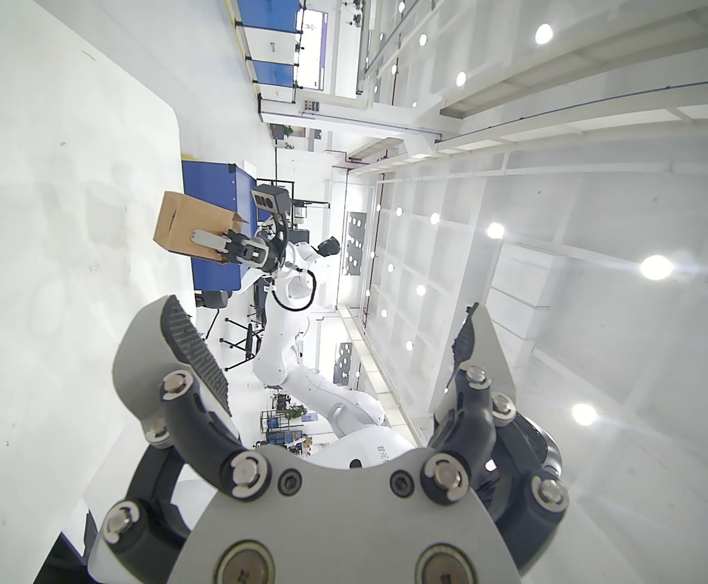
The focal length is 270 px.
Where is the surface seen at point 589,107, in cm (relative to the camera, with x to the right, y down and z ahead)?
(243.5, -190.6, 237.9)

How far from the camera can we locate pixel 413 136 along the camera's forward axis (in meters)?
5.187

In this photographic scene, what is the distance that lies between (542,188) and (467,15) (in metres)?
3.067

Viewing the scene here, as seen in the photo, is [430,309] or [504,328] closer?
[504,328]

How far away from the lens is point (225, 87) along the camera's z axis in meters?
3.612

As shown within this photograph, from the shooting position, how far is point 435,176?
5.456m

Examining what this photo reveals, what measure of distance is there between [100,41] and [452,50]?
516.9 cm

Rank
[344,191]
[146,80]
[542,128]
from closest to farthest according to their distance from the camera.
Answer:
1. [146,80]
2. [542,128]
3. [344,191]

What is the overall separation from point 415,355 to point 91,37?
6.400 m

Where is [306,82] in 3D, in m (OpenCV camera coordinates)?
(-0.817, -4.640, 5.474)

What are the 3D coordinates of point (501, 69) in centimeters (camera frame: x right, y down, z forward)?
(202.2, -295.4, 318.0)

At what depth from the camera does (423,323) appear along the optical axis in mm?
5847

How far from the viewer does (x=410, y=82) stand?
17.934 feet

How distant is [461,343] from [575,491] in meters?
4.803

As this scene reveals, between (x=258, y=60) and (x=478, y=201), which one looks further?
(x=258, y=60)

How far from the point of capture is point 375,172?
7.353 m

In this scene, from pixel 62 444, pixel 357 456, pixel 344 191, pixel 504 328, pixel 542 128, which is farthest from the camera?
pixel 344 191

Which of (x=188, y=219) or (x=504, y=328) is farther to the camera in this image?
(x=504, y=328)

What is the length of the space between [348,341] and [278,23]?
6686 millimetres

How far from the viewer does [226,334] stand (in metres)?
4.144

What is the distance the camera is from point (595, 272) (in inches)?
119.15

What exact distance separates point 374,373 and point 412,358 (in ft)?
4.719

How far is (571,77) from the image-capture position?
8.668ft
